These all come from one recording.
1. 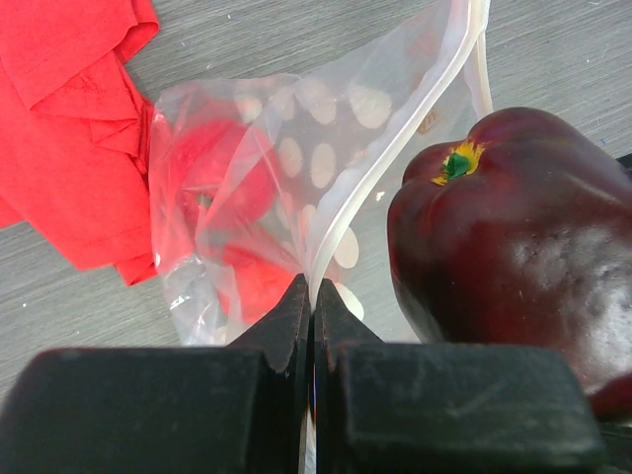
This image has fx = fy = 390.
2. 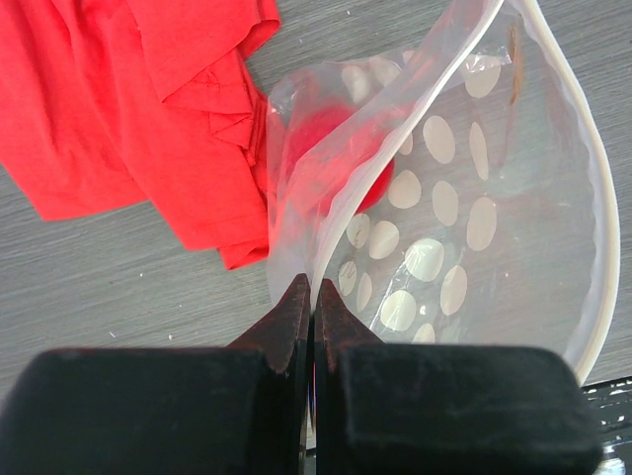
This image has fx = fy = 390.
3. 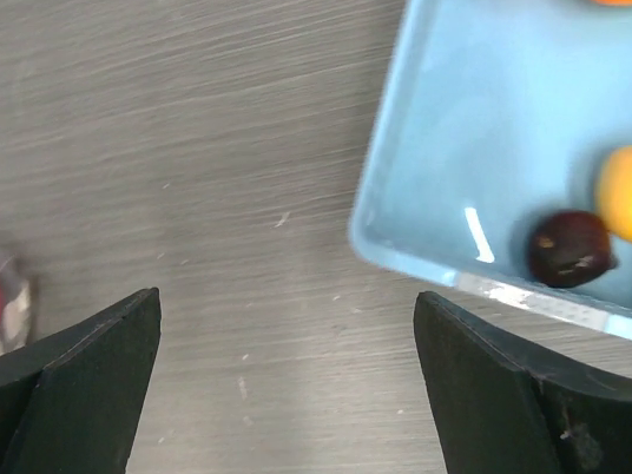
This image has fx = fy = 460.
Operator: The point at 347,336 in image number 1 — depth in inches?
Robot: It's about 3.5 inches away.
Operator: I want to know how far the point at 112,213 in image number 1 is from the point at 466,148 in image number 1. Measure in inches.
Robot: Around 11.0 inches, point to point.
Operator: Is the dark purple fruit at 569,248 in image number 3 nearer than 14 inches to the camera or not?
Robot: yes
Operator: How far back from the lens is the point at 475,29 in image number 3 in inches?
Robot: About 13.2 inches from the camera.
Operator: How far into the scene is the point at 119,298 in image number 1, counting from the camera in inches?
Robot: The point at 119,298 in image number 1 sits about 13.0 inches away.
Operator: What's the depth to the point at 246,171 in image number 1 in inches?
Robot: It's about 11.5 inches away.
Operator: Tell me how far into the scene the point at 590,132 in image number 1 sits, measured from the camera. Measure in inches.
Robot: It's 16.0 inches away.
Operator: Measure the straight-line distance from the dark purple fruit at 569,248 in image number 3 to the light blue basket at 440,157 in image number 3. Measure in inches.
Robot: Somewhere around 4.1 inches.
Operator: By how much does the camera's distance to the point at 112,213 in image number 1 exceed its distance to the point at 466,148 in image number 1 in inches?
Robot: Close to 7.8 inches.
